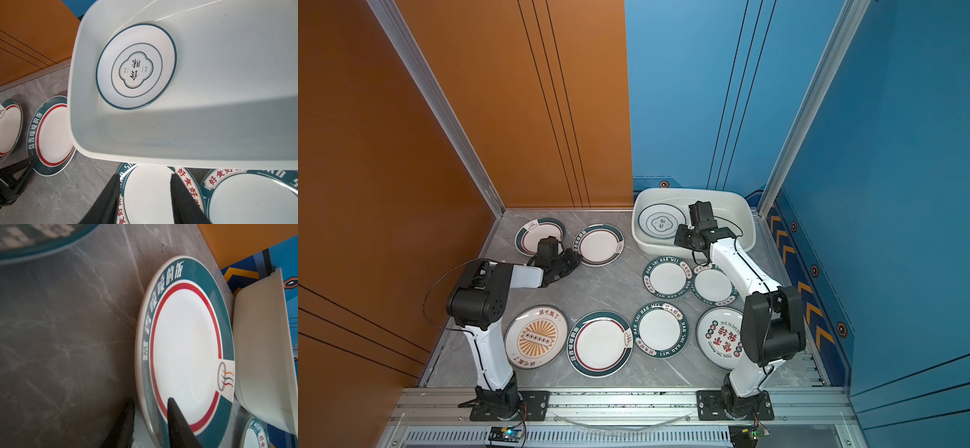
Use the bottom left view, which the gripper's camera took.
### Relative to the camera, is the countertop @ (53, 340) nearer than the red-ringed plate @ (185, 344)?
Yes

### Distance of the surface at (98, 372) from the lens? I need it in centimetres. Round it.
About 9 cm

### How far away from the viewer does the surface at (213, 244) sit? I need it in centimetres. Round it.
About 28 cm

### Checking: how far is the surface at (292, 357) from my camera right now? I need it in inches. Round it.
About 7 in

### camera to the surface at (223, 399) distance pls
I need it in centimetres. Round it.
About 18 cm

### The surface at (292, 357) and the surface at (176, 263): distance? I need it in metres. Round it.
About 0.22 m

